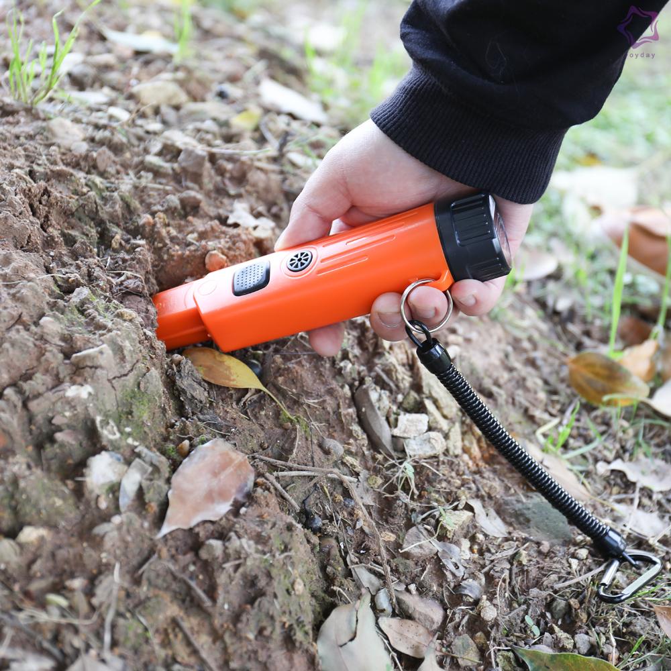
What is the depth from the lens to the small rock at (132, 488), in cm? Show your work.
Edge pixels: (147, 463), (120, 510)
Real size parallel to the image plane ≈ 2.3 cm
Apparent size = sqrt((147 - 120)^2 + (510 - 463)^2) = 54 px
Focal length ≈ 1160 px
Depth = focal length * real size / apparent size = 1160 * 2.3 / 54 = 49.4 cm
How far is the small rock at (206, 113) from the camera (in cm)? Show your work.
Edge pixels: (179, 112), (233, 111)
Real size parallel to the image plane ≈ 3.3 cm
Apparent size = sqrt((233 - 179)^2 + (112 - 111)^2) = 54 px
Depth = focal length * real size / apparent size = 1160 * 3.3 / 54 = 70.9 cm
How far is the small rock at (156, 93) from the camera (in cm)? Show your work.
Edge pixels: (132, 93), (185, 93)
Real size parallel to the image plane ≈ 3.1 cm
Apparent size = 185 - 132 = 53 px
Depth = focal length * real size / apparent size = 1160 * 3.1 / 53 = 67.8 cm
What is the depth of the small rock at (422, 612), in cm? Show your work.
Edge pixels: (395, 592), (442, 622)
Real size parallel to the image plane ≈ 2.5 cm
Apparent size = sqrt((442 - 395)^2 + (622 - 592)^2) = 56 px
Depth = focal length * real size / apparent size = 1160 * 2.5 / 56 = 51.8 cm
